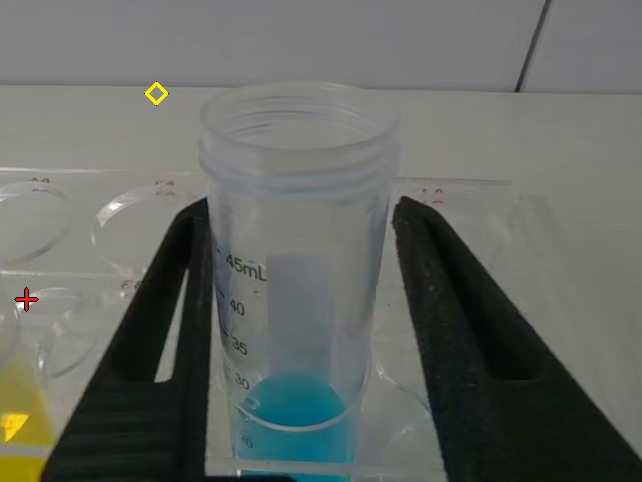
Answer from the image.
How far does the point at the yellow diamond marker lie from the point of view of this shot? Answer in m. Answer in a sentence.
The distance between the lens and the point at the yellow diamond marker is 0.309 m.
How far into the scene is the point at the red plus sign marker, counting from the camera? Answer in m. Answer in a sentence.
The point at the red plus sign marker has a depth from the camera of 0.201 m.
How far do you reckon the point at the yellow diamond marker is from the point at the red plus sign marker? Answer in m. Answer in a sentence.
In the real scene, the point at the yellow diamond marker and the point at the red plus sign marker are separated by 0.156 m, point to point.
